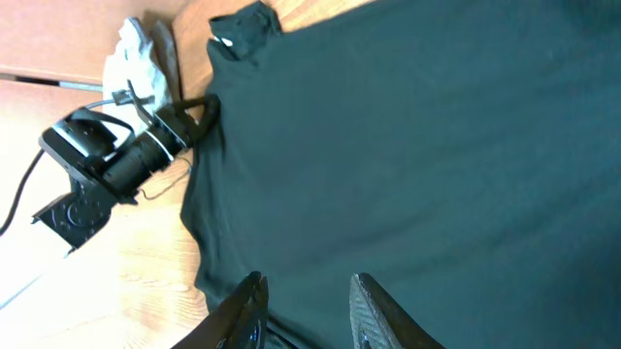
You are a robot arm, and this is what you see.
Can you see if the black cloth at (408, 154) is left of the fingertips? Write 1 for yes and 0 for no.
0
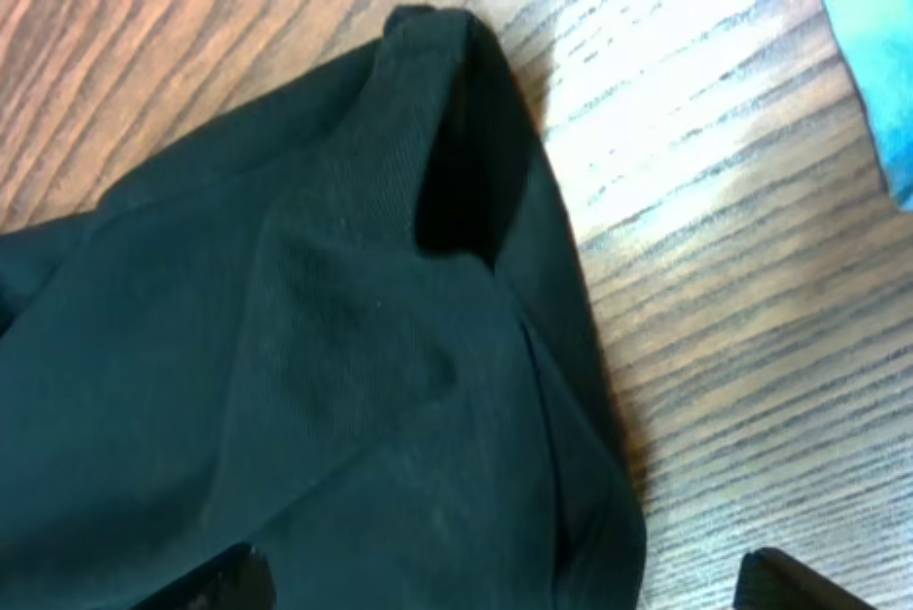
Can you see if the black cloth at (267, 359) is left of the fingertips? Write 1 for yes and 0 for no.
1
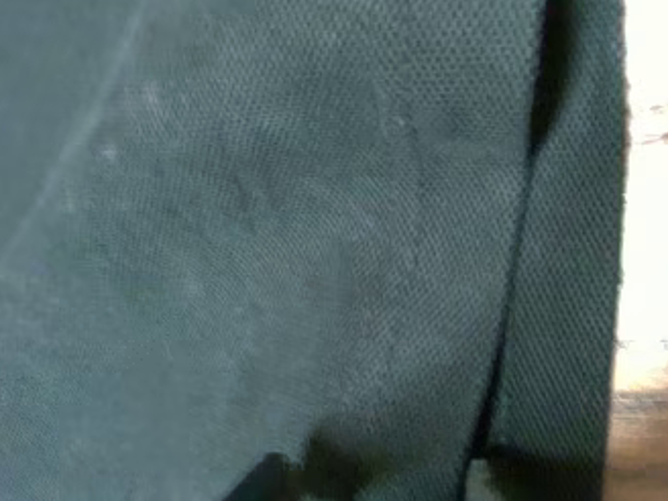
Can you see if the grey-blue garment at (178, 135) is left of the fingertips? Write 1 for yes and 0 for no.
1
